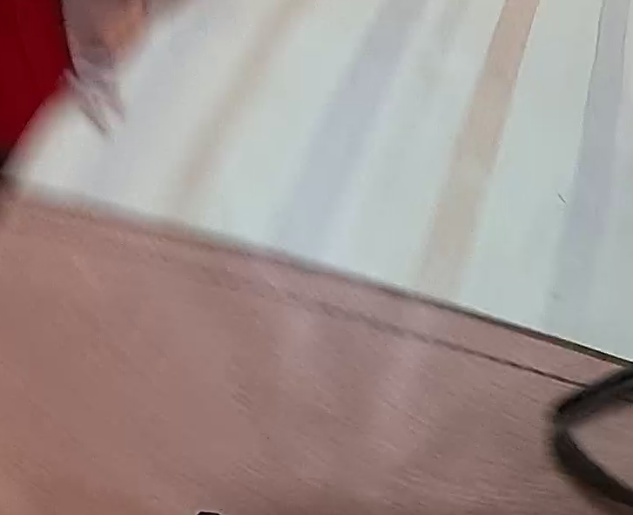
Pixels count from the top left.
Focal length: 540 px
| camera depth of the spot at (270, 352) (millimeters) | 147 |
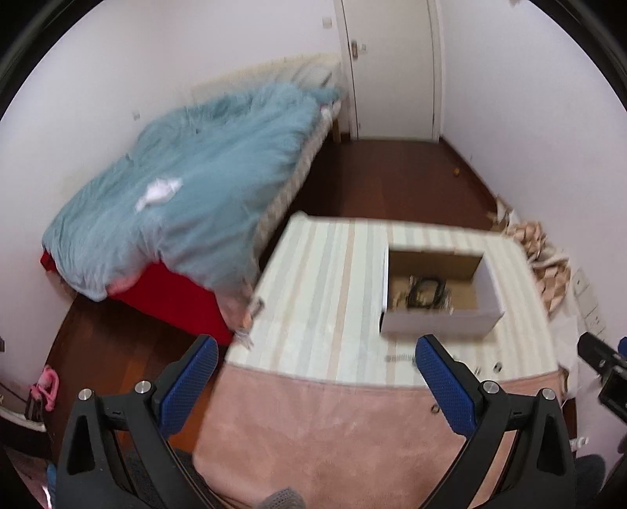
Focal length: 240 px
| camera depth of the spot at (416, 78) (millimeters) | 1584 |
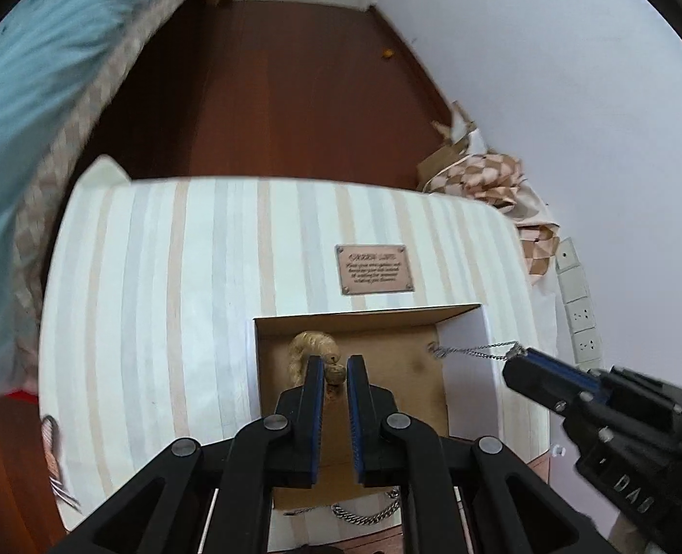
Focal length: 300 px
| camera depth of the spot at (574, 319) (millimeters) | 642 |
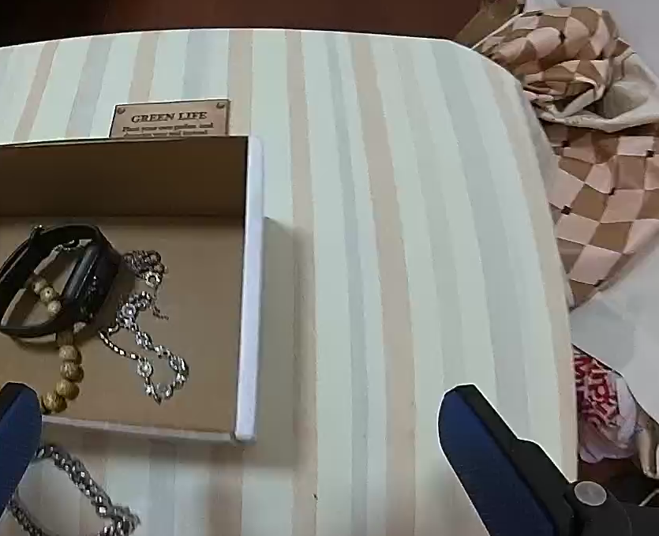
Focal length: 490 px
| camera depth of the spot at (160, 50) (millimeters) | 296 |
